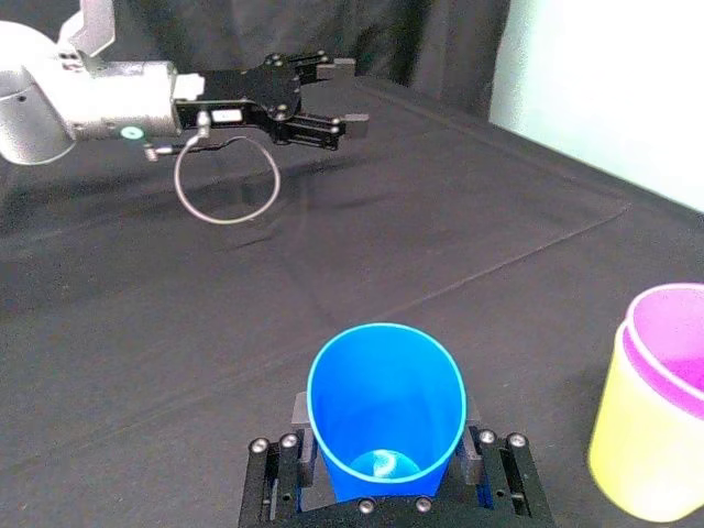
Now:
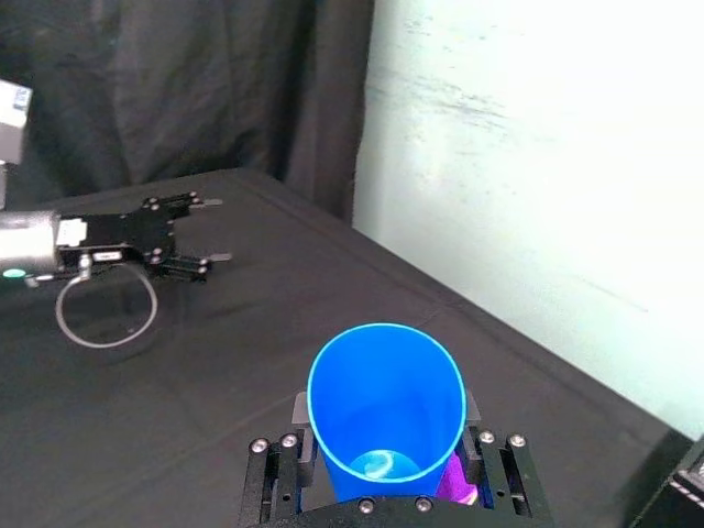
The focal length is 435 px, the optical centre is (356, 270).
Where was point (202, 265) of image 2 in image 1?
[335, 125]
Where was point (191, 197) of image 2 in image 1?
[319, 56]
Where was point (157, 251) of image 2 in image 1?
[282, 107]
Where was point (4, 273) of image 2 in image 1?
[122, 131]
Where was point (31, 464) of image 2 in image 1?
[152, 337]
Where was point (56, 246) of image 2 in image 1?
[173, 101]
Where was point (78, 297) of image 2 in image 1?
[199, 188]
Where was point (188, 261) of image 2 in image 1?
[318, 120]
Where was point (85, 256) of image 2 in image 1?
[203, 114]
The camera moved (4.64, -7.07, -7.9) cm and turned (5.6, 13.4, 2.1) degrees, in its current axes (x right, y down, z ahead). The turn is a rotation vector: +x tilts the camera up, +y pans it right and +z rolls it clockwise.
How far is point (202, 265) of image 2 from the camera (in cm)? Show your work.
Same point in image 1: (335, 125)
Lens distortion: small
Without the rotation = (335, 125) rotated by (-5.6, -13.4, -2.1) degrees = (227, 169)
Disparity in y = 169 - 265 = -96 px
Pixels from centre = 169 - 270 = -101 px
Depth = (focal length × move down - pixels from centre × move ahead) / disparity = (435 × (-7.07) - (-101) × (-7.9)) / (-96) = (-3075.45 - 797.9) / (-96) = -3873.35 / (-96) = 40.3 cm
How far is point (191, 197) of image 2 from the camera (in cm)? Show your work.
Same point in image 1: (319, 56)
Lens distortion: small
Without the rotation = (319, 56) rotated by (-5.6, -13.4, -2.1) degrees = (209, 101)
Disparity in y = 101 - 197 = -96 px
Pixels from centre = 101 - 270 = -169 px
Depth = (focal length × move down - pixels from centre × move ahead) / disparity = (435 × (-7.07) - (-169) × (-7.9)) / (-96) = (-3075.45 - 1335.1) / (-96) = -4410.55 / (-96) = 45.9 cm
